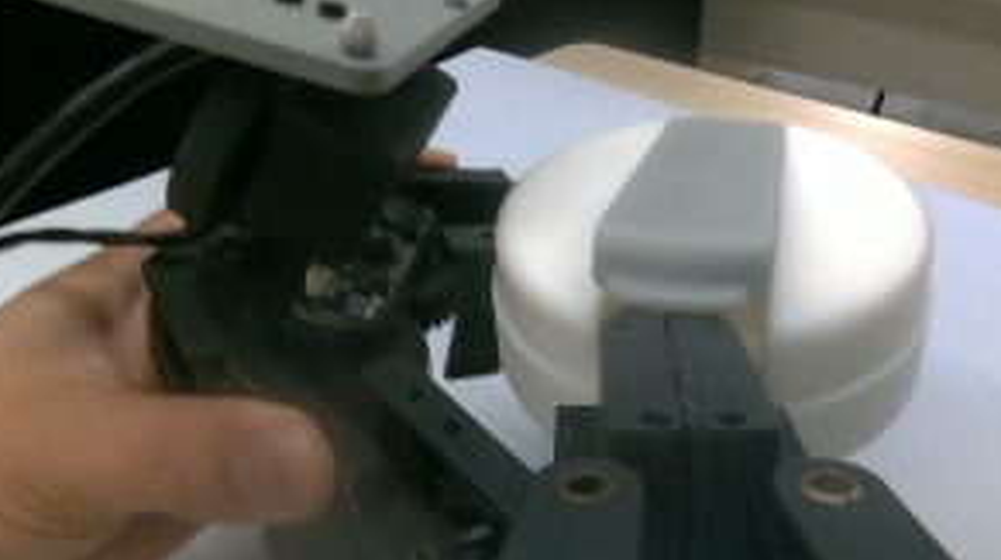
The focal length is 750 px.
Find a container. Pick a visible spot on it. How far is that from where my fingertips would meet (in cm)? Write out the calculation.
Where the fingertips would meet: pixel (653, 362), depth ≈ 11.2 cm
Container: pixel (847, 283), depth ≈ 11.6 cm
Forward = object depth - fingertip depth = 11.6 - 11.2 = 0.4 cm
Right of the fingertips ≈ 3.1 cm
Down from the fingertips ≈ -1.2 cm
Distance = √(forward² + right² + down²) = √(0.4² + 3.1² + (-1.2)²) = 3.3 cm
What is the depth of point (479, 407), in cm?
26.4
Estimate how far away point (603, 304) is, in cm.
10.0
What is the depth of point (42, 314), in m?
0.15
